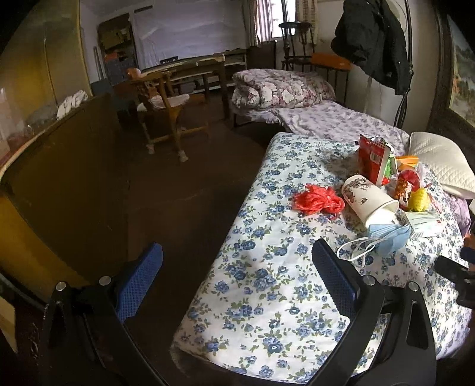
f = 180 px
Q1. What width must the gripper clear to close on the crumpled red bag at pixel (318, 202) in mm? Use a full sentence.
A1. A grasp on the crumpled red bag at pixel (318, 202) requires a jaw opening of about 37mm.

